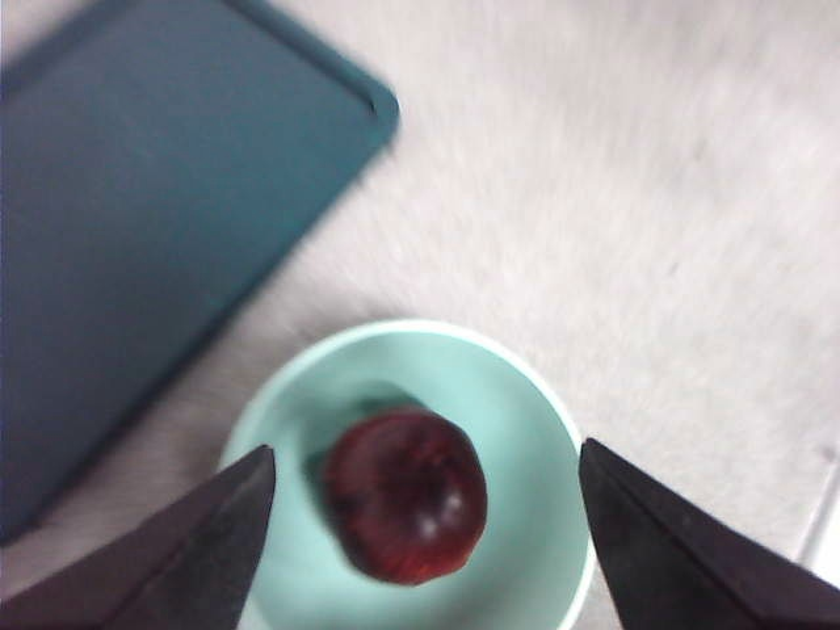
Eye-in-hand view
(1) Give a pixel on a bowl, and its distance along the optical axis in inches. Don't guess: give "null" if it isn't shown.
Solution: (532, 435), 8.8 in
(2) Do you have the tray in sight? Return a boolean.
Solution: true
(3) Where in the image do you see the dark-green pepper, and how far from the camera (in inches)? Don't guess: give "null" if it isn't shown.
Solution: null
